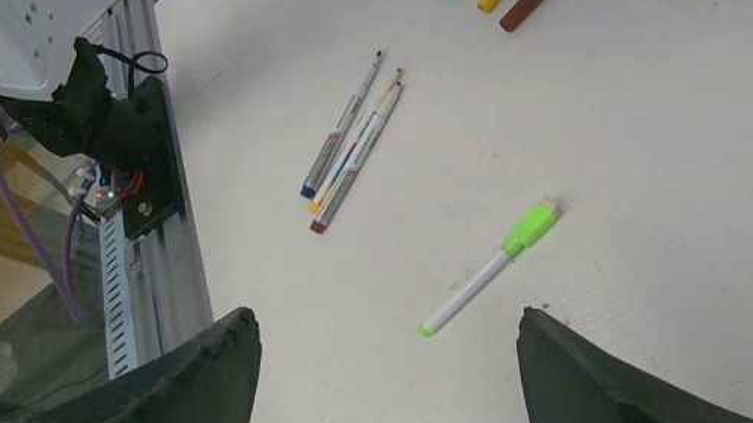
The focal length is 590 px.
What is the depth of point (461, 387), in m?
0.342
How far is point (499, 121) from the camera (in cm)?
39.6
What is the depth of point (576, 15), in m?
0.394
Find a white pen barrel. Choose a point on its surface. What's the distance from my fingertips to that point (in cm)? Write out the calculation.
Where the fingertips would meet: pixel (389, 322), depth ≈ 14.9 cm
White pen barrel: pixel (502, 259), depth ≈ 35.1 cm
Forward = object depth − fingertip depth = 35.1 − 14.9 = 20.2 cm
Right of the fingertips ≈ 6.5 cm
Down from the fingertips ≈ -1.3 cm
Distance = √(forward² + right² + down²) = √(20.2² + 6.5² + (-1.3)²) = 21.3 cm
